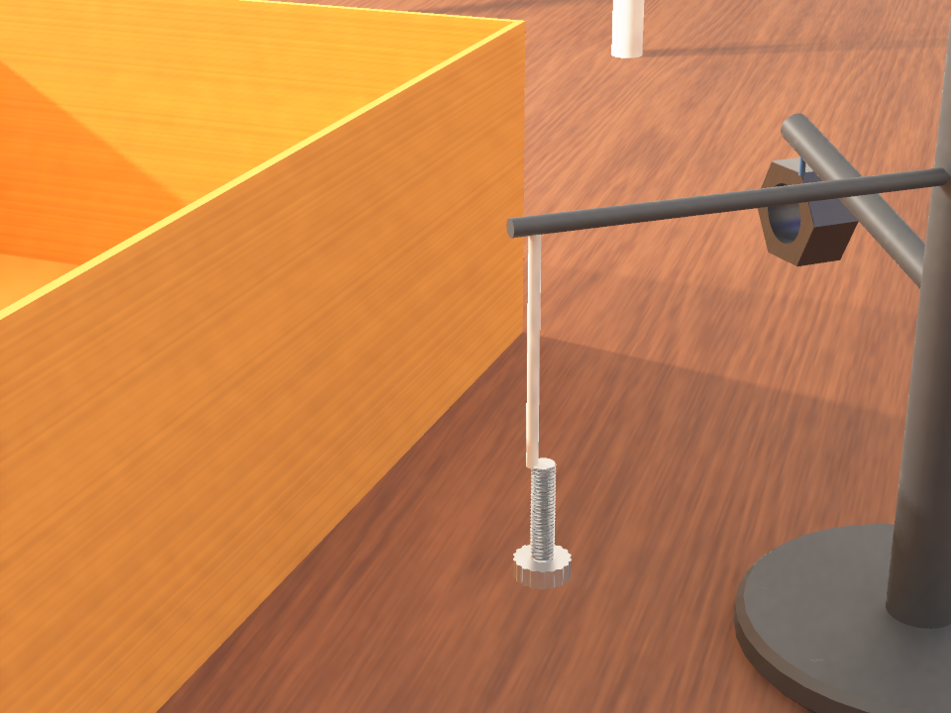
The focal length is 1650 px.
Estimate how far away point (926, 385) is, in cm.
56.7
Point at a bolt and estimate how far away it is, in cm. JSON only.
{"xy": [542, 552], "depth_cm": 53.3}
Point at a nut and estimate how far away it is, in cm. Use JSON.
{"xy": [804, 222], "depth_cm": 64.8}
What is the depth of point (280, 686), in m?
0.592
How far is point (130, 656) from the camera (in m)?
0.556
